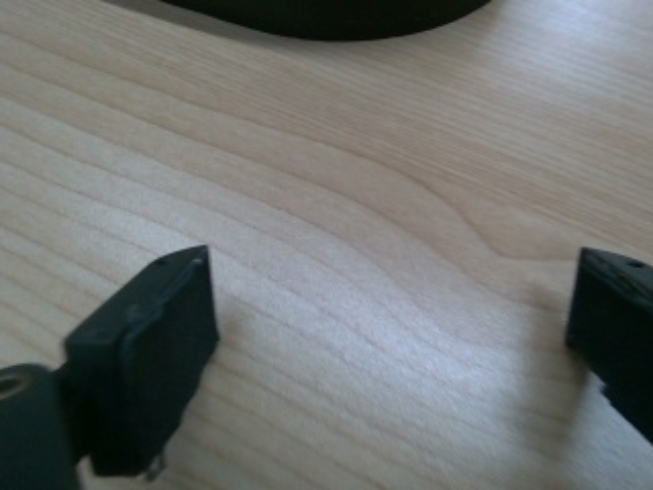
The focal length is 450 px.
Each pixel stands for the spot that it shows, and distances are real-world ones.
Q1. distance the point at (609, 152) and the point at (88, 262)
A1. about 144 mm

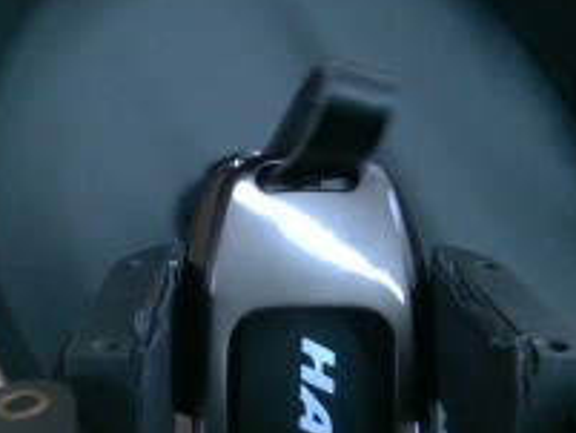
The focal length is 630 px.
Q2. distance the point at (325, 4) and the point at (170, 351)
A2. about 111 mm

